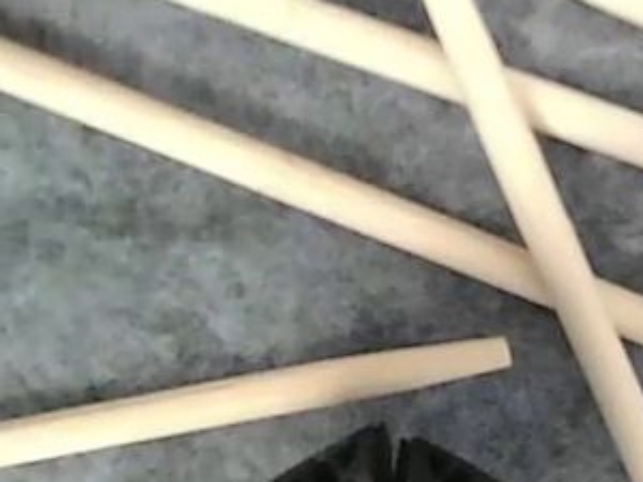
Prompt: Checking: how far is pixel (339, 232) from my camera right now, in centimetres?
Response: 12 centimetres or so.

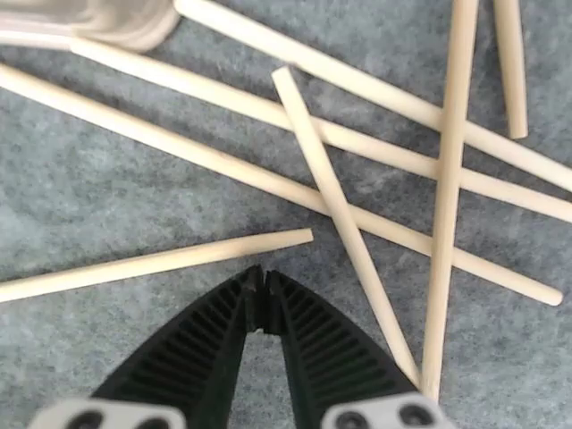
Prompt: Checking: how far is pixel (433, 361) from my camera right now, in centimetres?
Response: 13 centimetres or so.

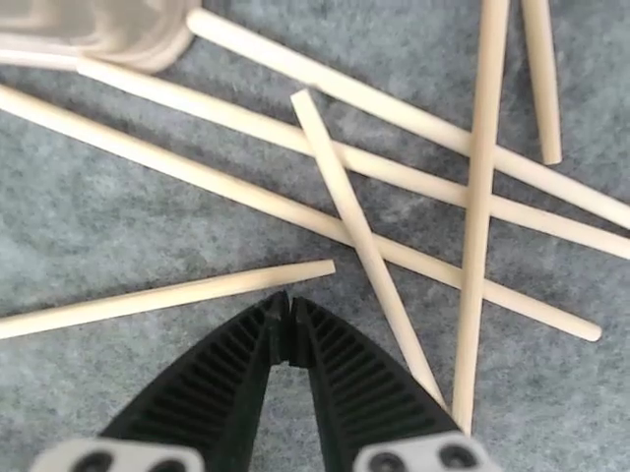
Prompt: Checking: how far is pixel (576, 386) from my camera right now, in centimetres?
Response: 14 centimetres or so.

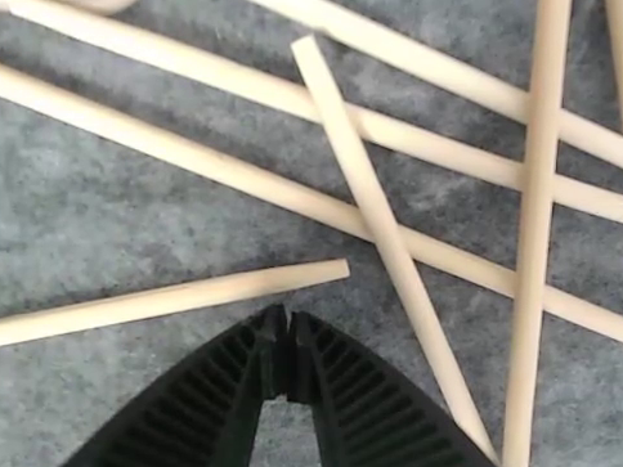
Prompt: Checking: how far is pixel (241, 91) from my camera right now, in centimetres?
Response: 11 centimetres or so.

